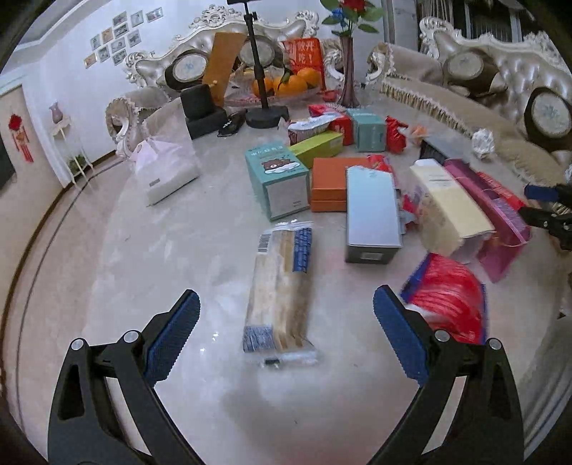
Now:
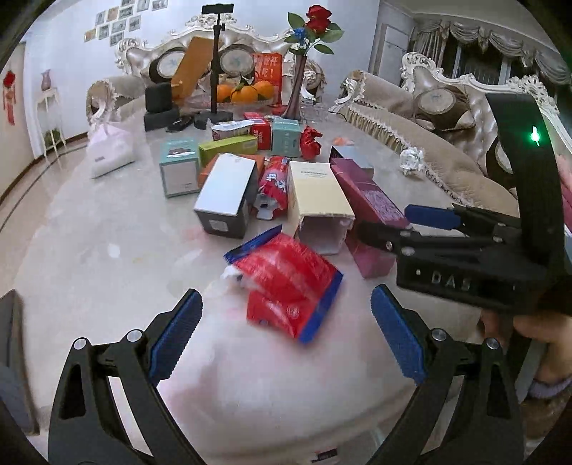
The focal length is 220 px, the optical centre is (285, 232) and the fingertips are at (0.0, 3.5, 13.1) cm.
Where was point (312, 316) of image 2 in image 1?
[483, 337]
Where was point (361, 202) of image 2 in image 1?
[494, 213]
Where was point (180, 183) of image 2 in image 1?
[288, 202]
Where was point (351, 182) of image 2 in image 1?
[478, 190]
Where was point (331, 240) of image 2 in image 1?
[465, 250]
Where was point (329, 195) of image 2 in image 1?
[469, 208]
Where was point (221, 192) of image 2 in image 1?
[372, 220]
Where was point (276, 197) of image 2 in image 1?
[409, 210]
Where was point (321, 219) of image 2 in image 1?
[474, 237]
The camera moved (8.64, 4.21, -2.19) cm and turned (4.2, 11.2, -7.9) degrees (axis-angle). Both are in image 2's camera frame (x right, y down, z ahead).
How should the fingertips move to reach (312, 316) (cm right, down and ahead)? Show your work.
Same point in image 1: (483, 337)
Lens distortion: too large to triangulate
Depth ≈ 12.9 cm
Right of the camera ≈ 1.7 cm
Down from the camera ≈ 5.2 cm
Offset = (right, down, depth) - fingertips = (1.7, 5.2, 12.9) - (0.0, 3.5, 13.1) = (1.7, 1.7, -0.2) cm
Between the fingers? maybe
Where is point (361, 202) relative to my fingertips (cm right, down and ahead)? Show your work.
Same point in image 1: (494, 213)
Lens distortion: too large to triangulate
Depth ≈ 17.7 cm
Right of the camera ≈ 6.4 cm
Down from the camera ≈ -2.5 cm
Offset = (right, down, depth) - fingertips = (6.4, -2.5, 17.7) - (0.0, 3.5, 13.1) = (6.4, -6.0, 4.6) cm
Between the fingers? no
